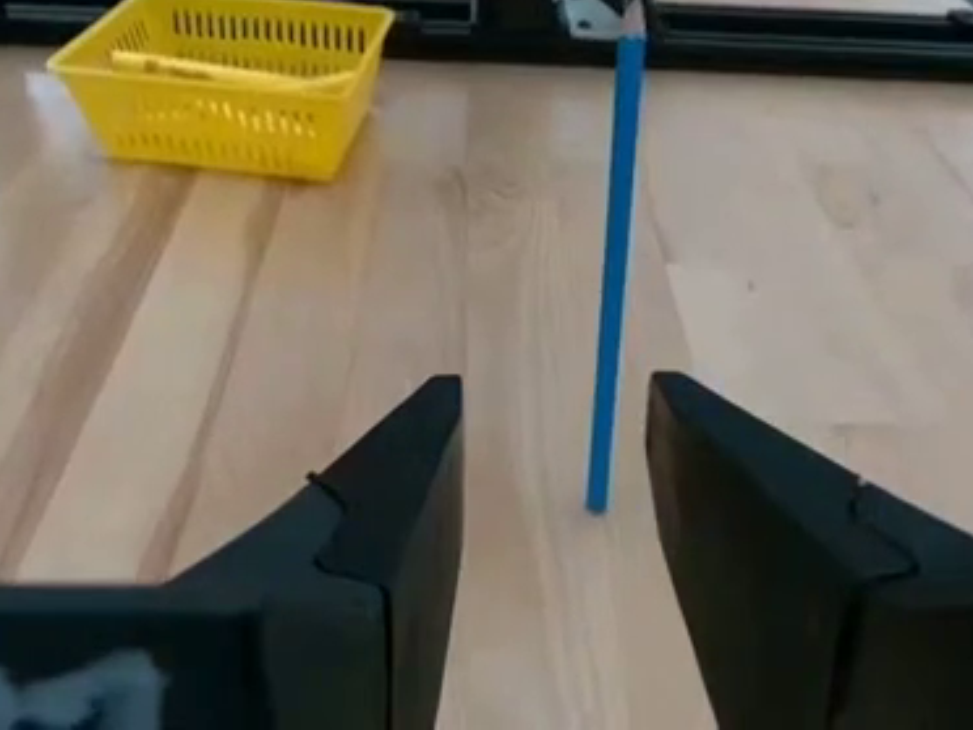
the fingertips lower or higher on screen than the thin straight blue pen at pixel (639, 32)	lower
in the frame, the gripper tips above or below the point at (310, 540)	above
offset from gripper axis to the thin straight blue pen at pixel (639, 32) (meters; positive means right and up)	+0.03, +0.03
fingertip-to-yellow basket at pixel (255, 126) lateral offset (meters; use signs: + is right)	-0.12
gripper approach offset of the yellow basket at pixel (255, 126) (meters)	0.32
